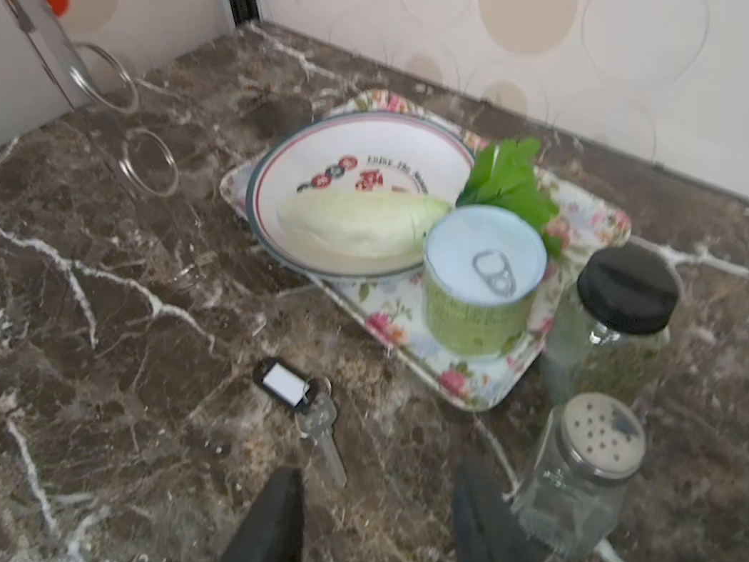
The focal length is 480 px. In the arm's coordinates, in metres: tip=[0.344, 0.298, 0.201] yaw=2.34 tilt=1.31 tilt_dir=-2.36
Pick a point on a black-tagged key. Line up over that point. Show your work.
Black-tagged key: pixel (285, 384)
Where the gripper would land: below the picture
Offset right in the picture: about -0.063 m
Offset up in the picture: about 0.129 m
Picture right, in the arm's axes = (cos(yaw), sin(yaw)) = (cos(2.34), sin(2.34)) = (-0.696, 0.718)
Picture up, in the arm's axes = (-sin(yaw), cos(yaw)) = (-0.718, -0.696)
Move = offset right * picture right + offset up * picture up = -0.063 * (-0.696, 0.718) + 0.129 * (-0.718, -0.696) = (-0.049, -0.135) m
New position = tip + move = (0.344, 0.298) + (-0.049, -0.135) = (0.295, 0.163) m
Distance to move = sqrt((-0.049)^2 + (-0.135)^2) = 0.144 m
Lined up to begin with (within 0.02 m)? 0.144 >= 0.02, so no
